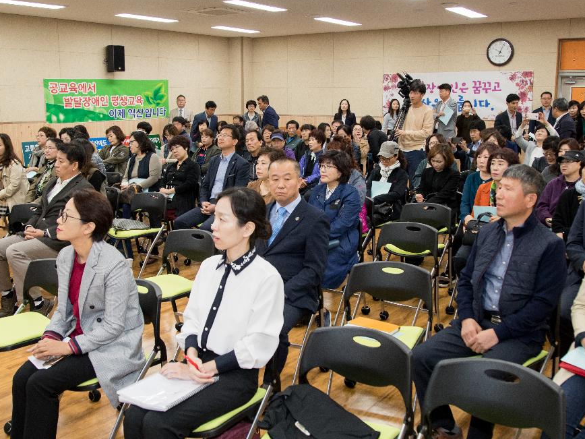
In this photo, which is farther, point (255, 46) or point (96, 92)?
point (255, 46)

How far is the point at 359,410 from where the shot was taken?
3.56 metres

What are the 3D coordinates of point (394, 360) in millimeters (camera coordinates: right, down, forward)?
(416, 576, 2492)

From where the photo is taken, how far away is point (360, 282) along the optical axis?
3577mm

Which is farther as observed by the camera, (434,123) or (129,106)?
(129,106)

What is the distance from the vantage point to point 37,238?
15.7 feet

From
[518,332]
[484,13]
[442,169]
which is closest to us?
[518,332]

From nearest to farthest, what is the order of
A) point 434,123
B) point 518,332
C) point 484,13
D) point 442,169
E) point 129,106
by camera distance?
point 518,332 < point 442,169 < point 434,123 < point 484,13 < point 129,106

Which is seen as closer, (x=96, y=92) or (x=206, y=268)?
(x=206, y=268)

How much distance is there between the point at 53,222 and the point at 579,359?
3.90m

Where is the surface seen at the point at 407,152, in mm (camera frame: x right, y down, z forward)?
(1580, -931, 8387)

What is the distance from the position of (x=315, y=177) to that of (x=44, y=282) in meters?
4.08

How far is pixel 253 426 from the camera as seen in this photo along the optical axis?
256 cm

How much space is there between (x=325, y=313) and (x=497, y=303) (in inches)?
57.4

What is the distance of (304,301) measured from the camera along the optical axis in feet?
11.7

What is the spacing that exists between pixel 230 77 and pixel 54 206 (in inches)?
478

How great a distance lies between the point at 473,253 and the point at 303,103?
12.8m

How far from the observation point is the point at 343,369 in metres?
2.65

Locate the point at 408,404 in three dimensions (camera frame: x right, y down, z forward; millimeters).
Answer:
(459, 737, 2433)

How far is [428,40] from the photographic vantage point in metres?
13.6

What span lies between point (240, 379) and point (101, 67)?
1173cm

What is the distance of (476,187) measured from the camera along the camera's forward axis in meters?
5.43

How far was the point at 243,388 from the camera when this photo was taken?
255cm
